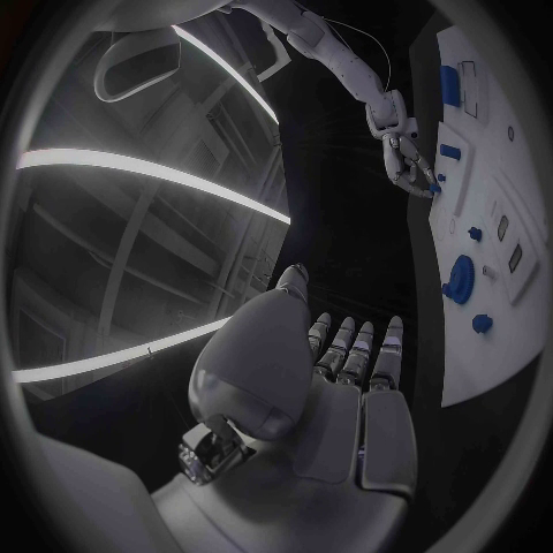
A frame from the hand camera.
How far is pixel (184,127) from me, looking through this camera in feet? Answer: 5.7 feet
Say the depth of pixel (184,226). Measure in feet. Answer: 6.7 feet
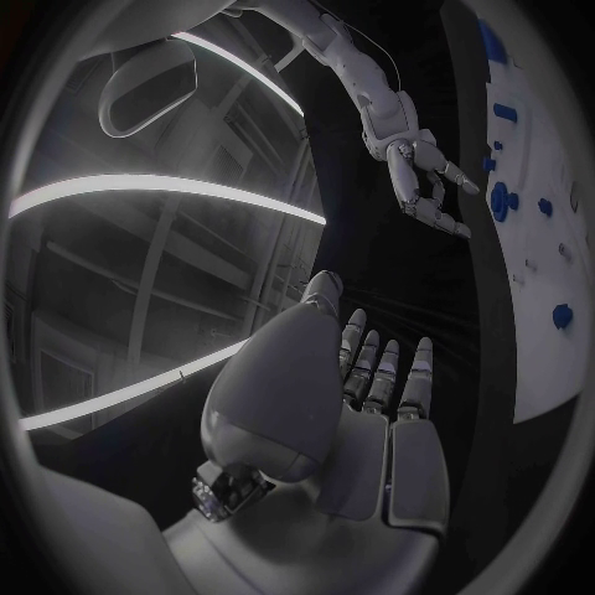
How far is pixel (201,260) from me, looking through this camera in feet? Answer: 6.7 feet
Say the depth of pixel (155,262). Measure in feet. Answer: 5.2 feet
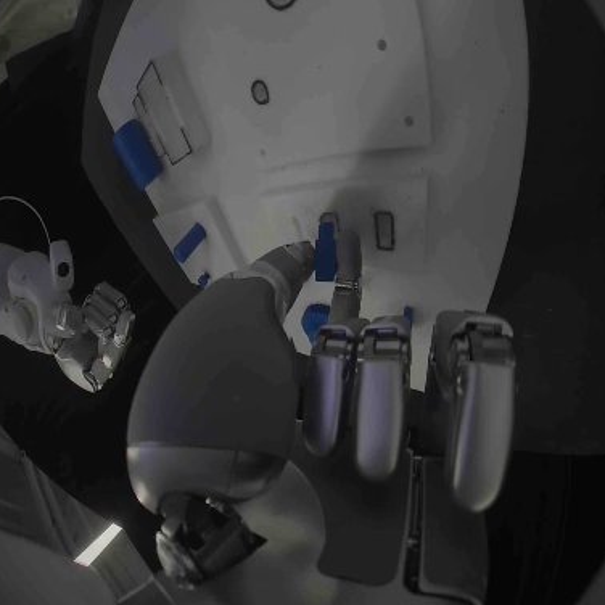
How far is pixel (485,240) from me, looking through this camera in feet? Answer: 0.3 feet
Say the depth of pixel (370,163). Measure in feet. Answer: 0.4 feet
